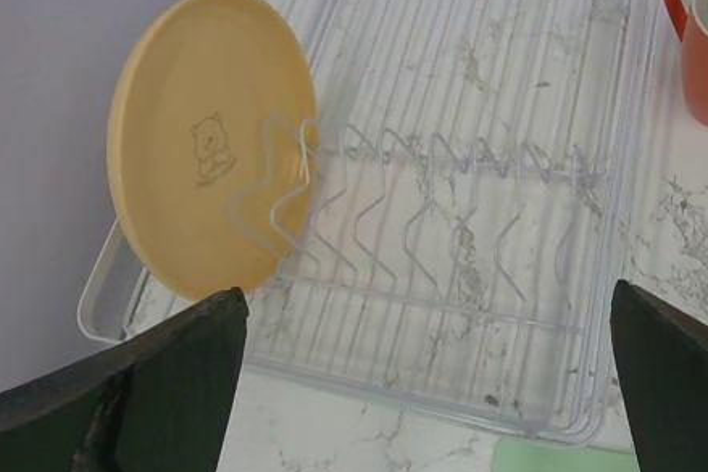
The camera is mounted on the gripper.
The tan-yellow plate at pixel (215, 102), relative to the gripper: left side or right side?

Pretty sure it's left.

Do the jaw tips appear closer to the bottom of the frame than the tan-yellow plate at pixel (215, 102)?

Yes.

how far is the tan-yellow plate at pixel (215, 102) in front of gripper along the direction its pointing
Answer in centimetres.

24.0 cm forward.

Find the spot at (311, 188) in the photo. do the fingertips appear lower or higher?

In the photo, the fingertips appear lower than the spot at (311, 188).

